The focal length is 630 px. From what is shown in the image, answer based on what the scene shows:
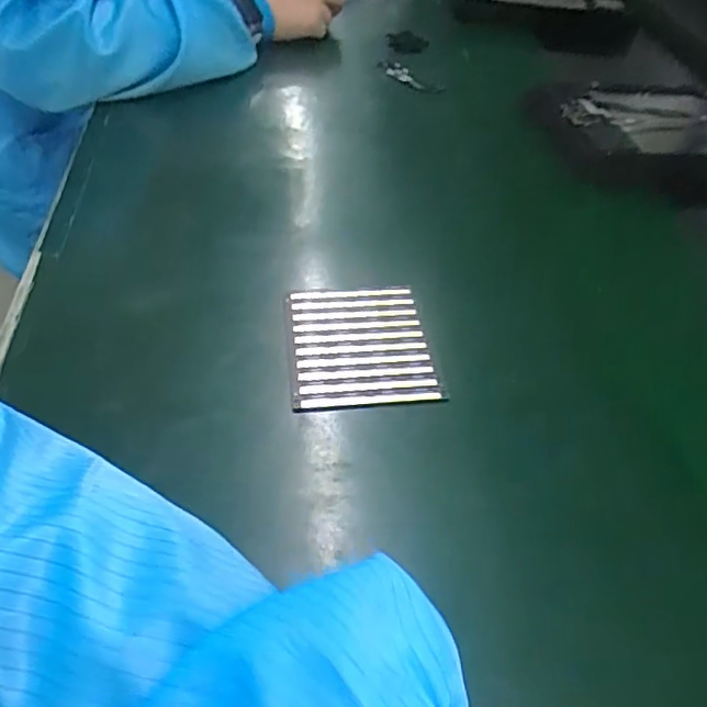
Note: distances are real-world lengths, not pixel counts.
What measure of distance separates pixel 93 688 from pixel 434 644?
0.104 meters

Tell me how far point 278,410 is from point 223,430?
33 millimetres

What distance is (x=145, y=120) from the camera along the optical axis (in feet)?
1.979

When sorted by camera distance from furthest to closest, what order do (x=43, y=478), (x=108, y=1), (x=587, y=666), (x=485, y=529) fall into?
(x=108, y=1) > (x=485, y=529) > (x=587, y=666) > (x=43, y=478)

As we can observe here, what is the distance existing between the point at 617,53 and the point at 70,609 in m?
1.019

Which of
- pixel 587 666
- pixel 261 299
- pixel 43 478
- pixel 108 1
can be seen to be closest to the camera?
pixel 43 478

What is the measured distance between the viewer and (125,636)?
0.190 meters

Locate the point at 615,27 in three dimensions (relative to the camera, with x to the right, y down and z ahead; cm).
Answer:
(37.3, -46.3, 90.1)

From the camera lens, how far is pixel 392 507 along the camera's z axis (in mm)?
315

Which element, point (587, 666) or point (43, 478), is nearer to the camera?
point (43, 478)

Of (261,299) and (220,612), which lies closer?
(220,612)

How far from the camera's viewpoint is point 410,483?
323mm

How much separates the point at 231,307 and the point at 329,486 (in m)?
0.151

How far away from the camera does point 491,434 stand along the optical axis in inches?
13.53

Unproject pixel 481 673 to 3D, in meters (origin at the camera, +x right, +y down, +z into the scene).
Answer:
(0.056, 0.140, 0.277)

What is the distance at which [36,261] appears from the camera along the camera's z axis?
427 millimetres

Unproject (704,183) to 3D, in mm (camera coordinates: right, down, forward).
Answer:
(324, -157, 586)

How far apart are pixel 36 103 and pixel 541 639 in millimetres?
638

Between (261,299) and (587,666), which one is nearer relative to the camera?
(587,666)

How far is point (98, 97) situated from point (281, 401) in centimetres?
42.0

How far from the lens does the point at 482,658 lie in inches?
11.01

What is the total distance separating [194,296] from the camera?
43.0cm

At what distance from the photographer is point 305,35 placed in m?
0.710
